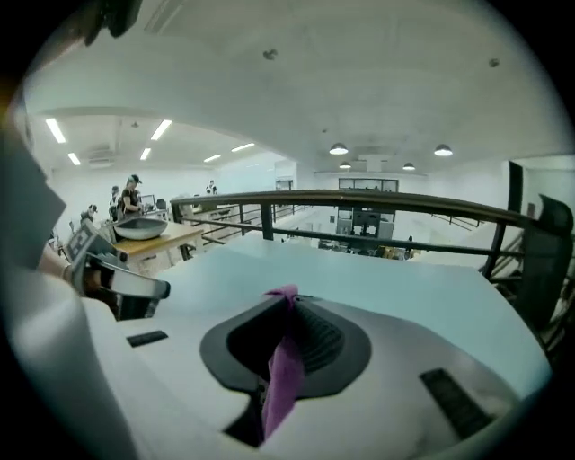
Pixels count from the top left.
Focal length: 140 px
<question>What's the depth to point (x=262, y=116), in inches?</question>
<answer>Along the camera's viewing axis, point (x=262, y=116) is 97.6 inches out.</answer>
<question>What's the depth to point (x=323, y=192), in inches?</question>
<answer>Along the camera's viewing axis, point (x=323, y=192) is 25.1 inches out.</answer>
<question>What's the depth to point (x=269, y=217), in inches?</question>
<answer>Along the camera's viewing axis, point (x=269, y=217) is 32.8 inches out.</answer>
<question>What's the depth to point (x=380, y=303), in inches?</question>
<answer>Along the camera's viewing axis, point (x=380, y=303) is 11.3 inches out.</answer>
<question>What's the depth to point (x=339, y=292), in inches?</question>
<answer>Along the camera's viewing axis, point (x=339, y=292) is 13.7 inches out.</answer>
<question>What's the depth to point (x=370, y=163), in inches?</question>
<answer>Along the camera's viewing axis, point (x=370, y=163) is 193.5 inches out.</answer>
